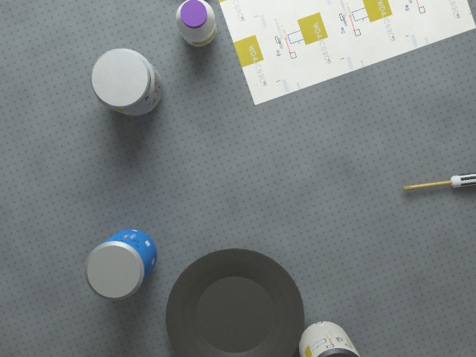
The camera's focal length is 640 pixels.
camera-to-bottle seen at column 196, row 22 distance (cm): 73
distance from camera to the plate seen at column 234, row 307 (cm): 83
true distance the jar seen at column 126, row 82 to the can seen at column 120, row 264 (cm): 20
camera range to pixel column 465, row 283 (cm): 83
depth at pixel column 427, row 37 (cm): 82
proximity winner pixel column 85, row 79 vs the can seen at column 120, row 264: can seen at column 120, row 264
